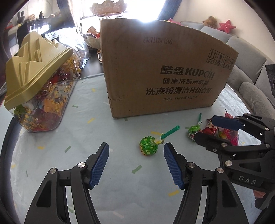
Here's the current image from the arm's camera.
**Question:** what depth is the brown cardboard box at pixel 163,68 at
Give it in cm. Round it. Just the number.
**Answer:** 12

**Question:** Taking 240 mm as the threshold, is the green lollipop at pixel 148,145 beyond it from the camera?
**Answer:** no

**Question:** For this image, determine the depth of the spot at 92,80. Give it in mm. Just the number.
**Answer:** 259

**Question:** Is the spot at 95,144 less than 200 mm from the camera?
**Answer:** yes

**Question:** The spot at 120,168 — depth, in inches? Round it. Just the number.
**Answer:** 5

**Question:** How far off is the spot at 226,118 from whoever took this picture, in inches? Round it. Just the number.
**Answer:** 5

